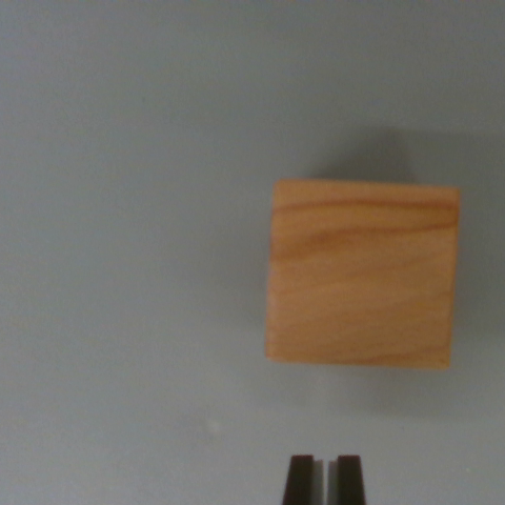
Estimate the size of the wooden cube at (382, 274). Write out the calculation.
Physical size ≈ 4.4 cm
Edge pixels: (270, 269), (454, 278)
Size in the image = √((454 − 270)² + (278 − 269)²) = 184 px
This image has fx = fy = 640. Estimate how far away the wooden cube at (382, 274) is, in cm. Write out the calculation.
Distance = focal length × physical size ÷ size in the image = 640 × 4.4 ÷ 184 = 15.3 cm
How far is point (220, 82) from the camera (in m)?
0.191
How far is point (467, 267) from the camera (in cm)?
19.5
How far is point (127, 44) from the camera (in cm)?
19.0
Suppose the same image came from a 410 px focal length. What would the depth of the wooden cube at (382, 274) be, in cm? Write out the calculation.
Distance = focal length × physical size ÷ size in the image = 410 × 4.4 ÷ 184 = 9.8 cm
